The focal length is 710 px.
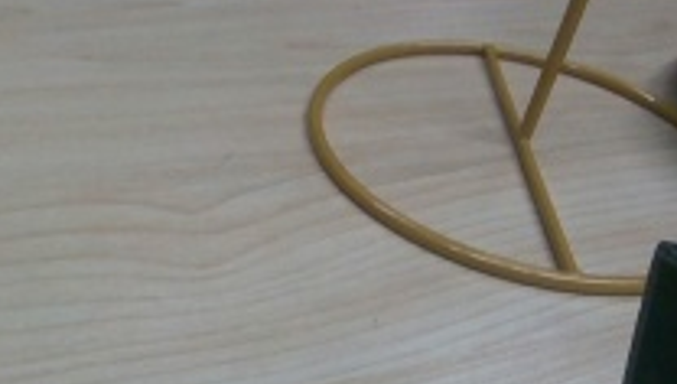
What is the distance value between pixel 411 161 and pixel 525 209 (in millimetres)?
42

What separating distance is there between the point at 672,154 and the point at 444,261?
0.124 metres

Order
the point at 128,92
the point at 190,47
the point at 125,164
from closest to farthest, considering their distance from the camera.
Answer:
the point at 125,164 → the point at 128,92 → the point at 190,47

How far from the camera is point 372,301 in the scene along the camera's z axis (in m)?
0.199

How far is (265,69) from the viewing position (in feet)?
0.994

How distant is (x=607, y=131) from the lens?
0.983 feet

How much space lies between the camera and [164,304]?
0.605 feet

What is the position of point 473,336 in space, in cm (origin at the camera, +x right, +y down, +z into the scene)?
(3.5, 3.9, 19.3)

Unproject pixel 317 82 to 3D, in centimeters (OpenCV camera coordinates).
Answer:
(-1.0, -4.5, 30.1)

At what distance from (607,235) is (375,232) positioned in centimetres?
7.5

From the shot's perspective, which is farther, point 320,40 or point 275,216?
point 320,40

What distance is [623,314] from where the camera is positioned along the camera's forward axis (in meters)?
0.211

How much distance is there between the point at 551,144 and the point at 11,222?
19.7 centimetres

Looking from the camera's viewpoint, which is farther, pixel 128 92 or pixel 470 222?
pixel 128 92

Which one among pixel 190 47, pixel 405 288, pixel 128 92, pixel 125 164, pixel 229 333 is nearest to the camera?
pixel 229 333

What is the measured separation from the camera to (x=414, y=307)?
0.653ft

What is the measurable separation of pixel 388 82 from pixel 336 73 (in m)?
0.024

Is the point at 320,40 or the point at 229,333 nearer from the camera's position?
the point at 229,333

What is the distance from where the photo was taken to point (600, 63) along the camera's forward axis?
35.5 cm

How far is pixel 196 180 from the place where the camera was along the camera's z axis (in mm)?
232

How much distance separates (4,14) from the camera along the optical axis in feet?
1.030

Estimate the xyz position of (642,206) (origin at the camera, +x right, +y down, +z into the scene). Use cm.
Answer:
(10.2, 0.6, 25.8)

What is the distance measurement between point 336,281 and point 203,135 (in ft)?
0.279
